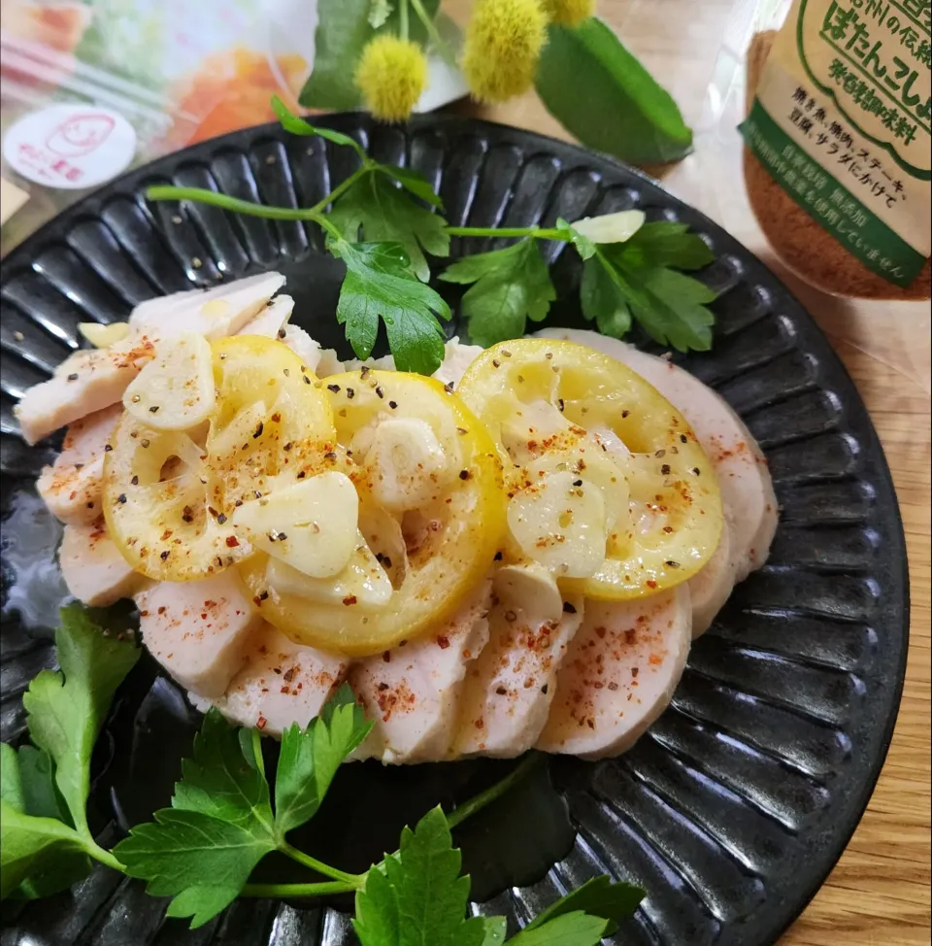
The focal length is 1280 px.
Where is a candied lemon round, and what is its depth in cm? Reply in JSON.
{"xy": [590, 456], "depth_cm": 25.4}
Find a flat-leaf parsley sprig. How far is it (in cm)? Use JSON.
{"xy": [495, 279], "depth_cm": 29.8}
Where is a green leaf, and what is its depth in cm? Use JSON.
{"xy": [76, 703], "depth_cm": 24.9}
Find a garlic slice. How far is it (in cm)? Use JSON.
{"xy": [306, 523], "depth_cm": 23.7}
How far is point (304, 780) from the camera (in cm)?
23.3
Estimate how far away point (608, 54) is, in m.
0.333
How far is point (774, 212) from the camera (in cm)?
33.7
